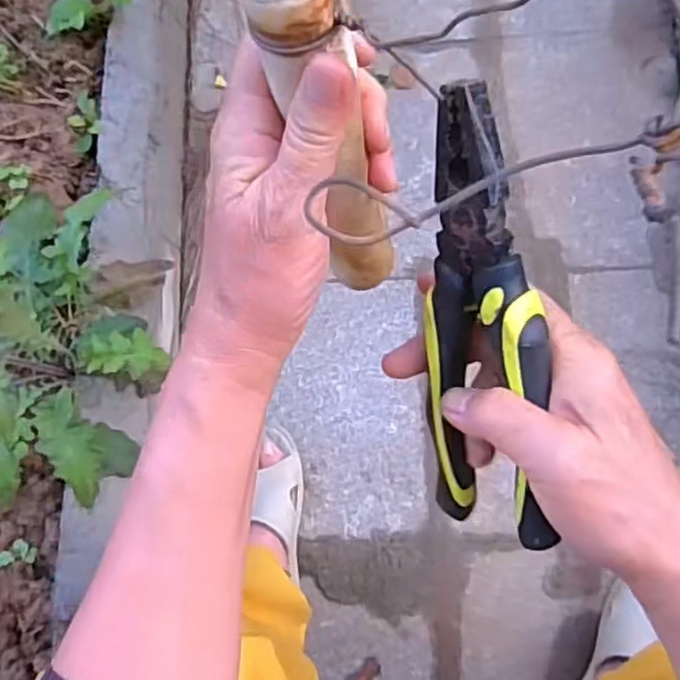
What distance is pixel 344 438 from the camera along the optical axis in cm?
82.7

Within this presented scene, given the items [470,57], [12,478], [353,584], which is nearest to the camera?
[12,478]

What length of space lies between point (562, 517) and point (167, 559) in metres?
0.150

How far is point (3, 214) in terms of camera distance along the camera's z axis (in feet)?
2.501

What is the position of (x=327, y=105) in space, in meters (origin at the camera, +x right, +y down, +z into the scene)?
(-0.004, -0.077, 0.234)

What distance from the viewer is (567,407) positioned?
27.4cm

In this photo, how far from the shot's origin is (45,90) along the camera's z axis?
0.813 metres

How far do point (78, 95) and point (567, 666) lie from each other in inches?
32.13

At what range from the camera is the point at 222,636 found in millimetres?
291

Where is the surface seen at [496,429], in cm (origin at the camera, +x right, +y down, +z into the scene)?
(6.0, 3.4, 27.4)

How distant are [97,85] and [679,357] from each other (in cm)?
71.6

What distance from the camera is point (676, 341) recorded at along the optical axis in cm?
79.8

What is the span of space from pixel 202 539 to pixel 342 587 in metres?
0.557

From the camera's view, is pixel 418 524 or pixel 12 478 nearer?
pixel 12 478

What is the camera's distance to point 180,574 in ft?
0.903

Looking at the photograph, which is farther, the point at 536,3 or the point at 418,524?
the point at 536,3

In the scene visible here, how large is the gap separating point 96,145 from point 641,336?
2.108 feet

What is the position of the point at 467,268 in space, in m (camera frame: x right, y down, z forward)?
(0.050, -0.028, 0.278)

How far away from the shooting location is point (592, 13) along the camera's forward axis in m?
0.868

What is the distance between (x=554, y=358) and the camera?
0.282m

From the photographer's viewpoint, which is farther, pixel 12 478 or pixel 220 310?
pixel 12 478

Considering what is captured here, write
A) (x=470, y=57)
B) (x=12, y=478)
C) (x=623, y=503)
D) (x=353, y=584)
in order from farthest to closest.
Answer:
1. (x=470, y=57)
2. (x=353, y=584)
3. (x=12, y=478)
4. (x=623, y=503)

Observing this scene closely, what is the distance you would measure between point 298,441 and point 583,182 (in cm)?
45.0
